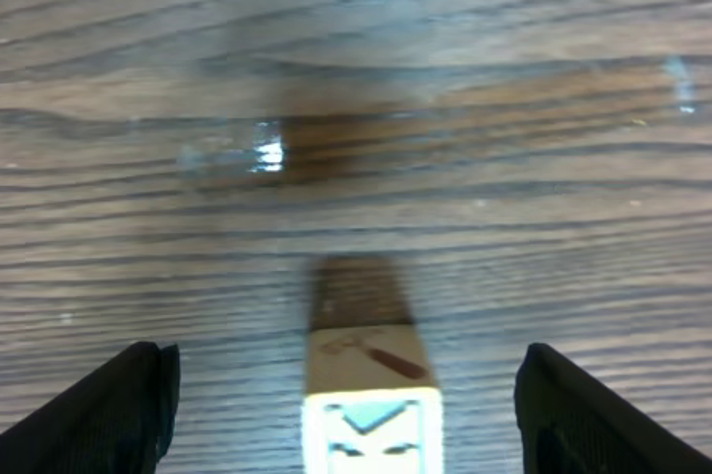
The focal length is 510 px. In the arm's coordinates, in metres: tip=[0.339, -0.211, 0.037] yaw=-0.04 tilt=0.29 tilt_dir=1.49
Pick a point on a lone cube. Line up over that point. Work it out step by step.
Lone cube: at (370, 366)
Where the gripper would land: (323, 289)
Gap right in the picture ≈ 0.011 m
Gap up in the picture ≈ -0.012 m
Picture right, in the arm's axes = (cos(yaw), sin(yaw)) = (cos(-0.04), sin(-0.04)) = (0.999, -0.040)
Picture up, in the arm's axes = (-sin(yaw), cos(yaw)) = (0.040, 0.999)
Move = gap right * picture right + gap up * picture up = 0.011 * (0.999, -0.040) + (-0.012) * (0.040, 0.999) = (0.011, -0.012) m
Target = tip + move = (0.339, -0.211) + (0.011, -0.012) = (0.350, -0.223) m
Length of the move = sqrt(0.011^2 + (-0.012)^2) = 0.016 m
Already lined up (within 0.02 m)? 0.016 < 0.02, so yes
